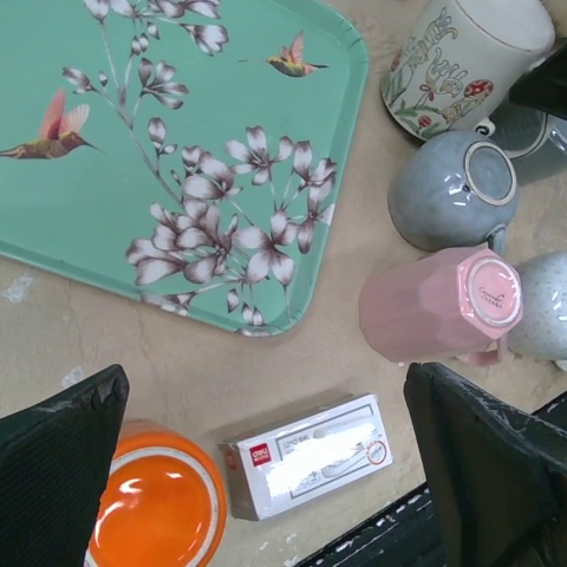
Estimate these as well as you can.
> If the faceted pink mug near (x=441, y=306) were dragged vertically to the bottom of the photo, would the bottom-right quarter contain it?
yes
> To tow the tray near (x=113, y=144) closer to the centre of the photo, which side of it should the rope be tied to, right or left?
right
> To centre the cream mug near (x=478, y=40) in the shot, which way should the camera pan, left or right?
right
